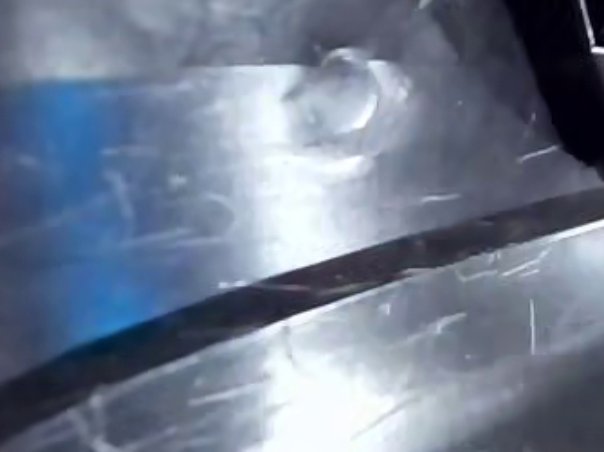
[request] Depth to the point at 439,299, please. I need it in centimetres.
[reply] 10.2 cm.
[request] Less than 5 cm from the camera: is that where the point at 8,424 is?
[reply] Nope.
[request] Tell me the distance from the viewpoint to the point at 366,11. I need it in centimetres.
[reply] 9.7 cm.
